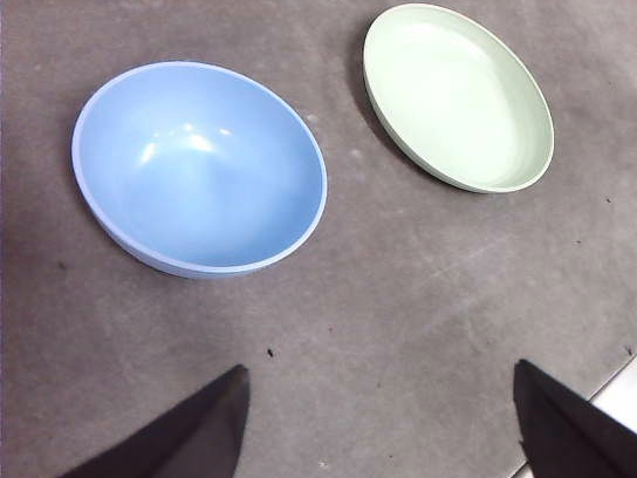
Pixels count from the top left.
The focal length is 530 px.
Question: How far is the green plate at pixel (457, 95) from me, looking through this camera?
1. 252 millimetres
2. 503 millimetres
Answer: 2

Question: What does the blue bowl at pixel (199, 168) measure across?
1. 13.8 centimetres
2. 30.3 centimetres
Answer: 1

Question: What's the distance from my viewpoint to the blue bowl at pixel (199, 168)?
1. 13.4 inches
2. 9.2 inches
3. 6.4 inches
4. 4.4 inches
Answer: 1

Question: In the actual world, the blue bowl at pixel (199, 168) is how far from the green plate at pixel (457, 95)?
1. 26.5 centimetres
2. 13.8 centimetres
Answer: 1

